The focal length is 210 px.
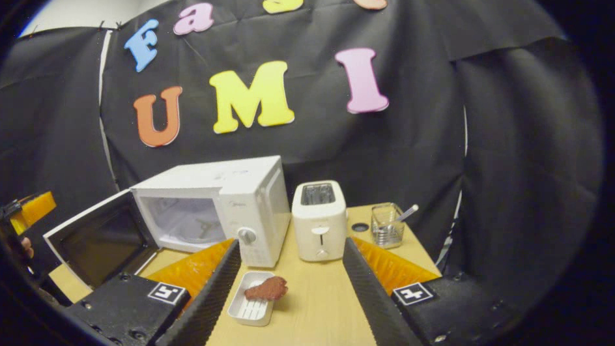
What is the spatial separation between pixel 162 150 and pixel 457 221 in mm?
1484

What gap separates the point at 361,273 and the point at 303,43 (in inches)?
35.57

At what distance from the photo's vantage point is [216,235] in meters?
0.566

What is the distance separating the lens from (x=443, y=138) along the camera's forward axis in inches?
30.76

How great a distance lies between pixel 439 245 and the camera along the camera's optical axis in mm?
958

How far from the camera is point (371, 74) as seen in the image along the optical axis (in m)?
0.723

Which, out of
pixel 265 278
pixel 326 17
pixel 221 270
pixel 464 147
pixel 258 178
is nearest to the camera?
pixel 221 270

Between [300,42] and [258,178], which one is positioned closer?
[258,178]

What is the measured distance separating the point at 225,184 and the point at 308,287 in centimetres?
32.7

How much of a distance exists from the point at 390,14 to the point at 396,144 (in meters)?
0.691

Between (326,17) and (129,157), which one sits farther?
(129,157)

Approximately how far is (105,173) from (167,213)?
0.703 m

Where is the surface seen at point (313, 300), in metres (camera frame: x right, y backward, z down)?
(0.021, -0.366, 0.302)

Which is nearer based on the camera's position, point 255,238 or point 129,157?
point 255,238

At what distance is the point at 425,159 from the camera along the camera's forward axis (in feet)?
2.686

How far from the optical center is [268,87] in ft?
2.542

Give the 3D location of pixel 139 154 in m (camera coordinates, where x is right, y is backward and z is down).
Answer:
(-0.854, -0.822, -0.091)

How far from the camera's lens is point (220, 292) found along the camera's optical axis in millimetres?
91

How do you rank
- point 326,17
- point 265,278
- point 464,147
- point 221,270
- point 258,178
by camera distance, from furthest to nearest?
1. point 464,147
2. point 326,17
3. point 258,178
4. point 265,278
5. point 221,270

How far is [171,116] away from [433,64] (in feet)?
4.020

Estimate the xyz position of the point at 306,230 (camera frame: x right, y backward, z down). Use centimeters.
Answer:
(0.0, -46.8, 15.2)

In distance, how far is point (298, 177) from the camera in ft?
2.832

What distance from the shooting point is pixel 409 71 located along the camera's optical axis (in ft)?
2.346
